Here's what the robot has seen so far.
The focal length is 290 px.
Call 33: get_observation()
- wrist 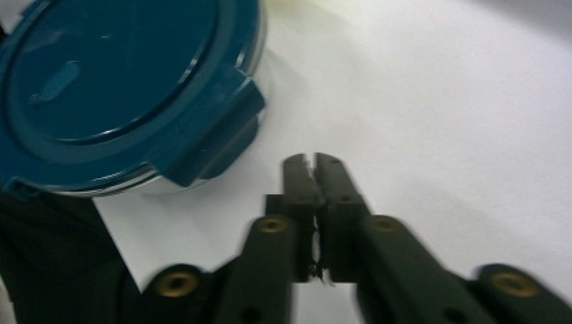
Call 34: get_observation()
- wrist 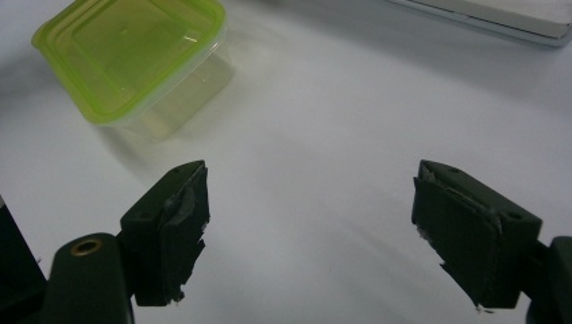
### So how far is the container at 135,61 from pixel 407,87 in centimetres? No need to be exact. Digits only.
19

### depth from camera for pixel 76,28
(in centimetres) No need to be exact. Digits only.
23

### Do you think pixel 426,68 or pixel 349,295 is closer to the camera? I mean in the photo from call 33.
pixel 349,295

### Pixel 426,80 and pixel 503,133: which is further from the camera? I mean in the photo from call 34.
pixel 426,80

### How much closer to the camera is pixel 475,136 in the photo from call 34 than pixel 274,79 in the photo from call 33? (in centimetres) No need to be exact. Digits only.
3

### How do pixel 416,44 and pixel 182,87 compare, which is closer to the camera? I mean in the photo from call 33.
pixel 182,87

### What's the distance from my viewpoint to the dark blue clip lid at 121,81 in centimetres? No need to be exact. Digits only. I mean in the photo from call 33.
13

